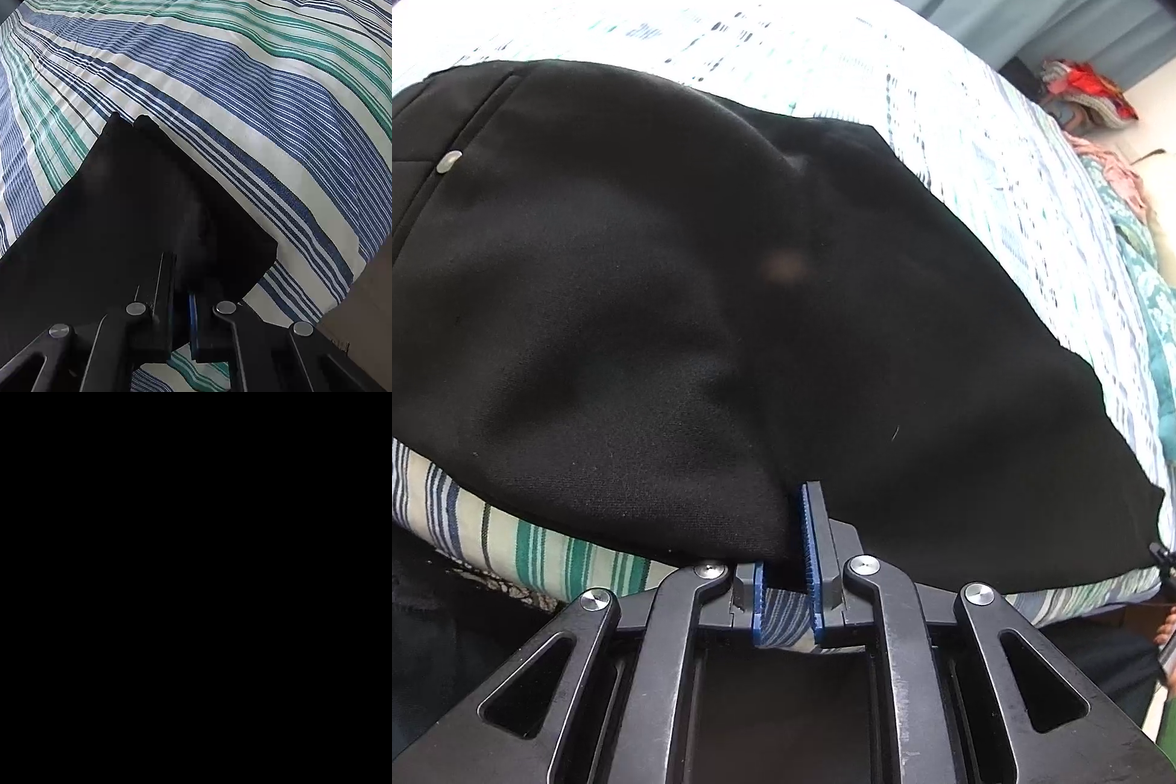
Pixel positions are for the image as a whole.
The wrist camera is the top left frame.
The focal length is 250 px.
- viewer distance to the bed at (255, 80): 0.154 m
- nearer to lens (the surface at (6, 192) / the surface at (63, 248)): the surface at (63, 248)
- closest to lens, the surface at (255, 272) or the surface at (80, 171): the surface at (255, 272)
